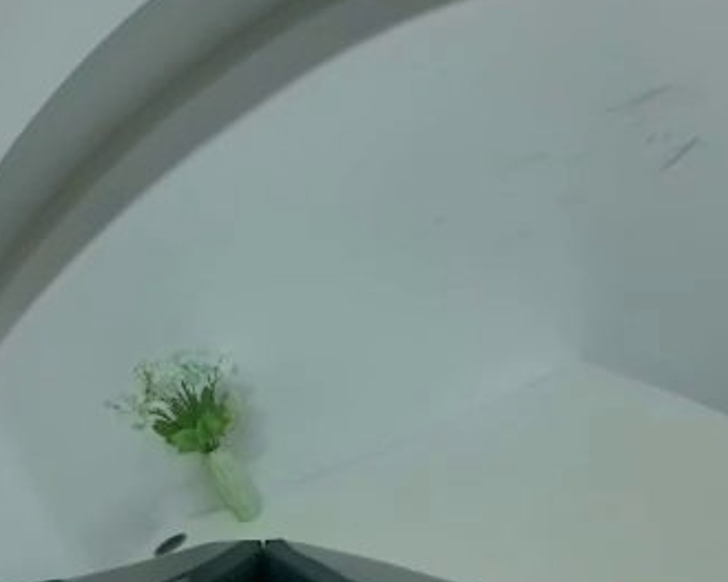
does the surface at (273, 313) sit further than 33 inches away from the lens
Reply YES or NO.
NO
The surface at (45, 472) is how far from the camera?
19.6 inches
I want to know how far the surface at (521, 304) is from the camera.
19.1 inches
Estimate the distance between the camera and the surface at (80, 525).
19.0 inches
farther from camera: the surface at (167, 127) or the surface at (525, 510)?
the surface at (167, 127)
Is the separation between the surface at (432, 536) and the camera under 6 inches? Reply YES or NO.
NO
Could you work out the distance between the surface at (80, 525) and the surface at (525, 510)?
36.9 inches
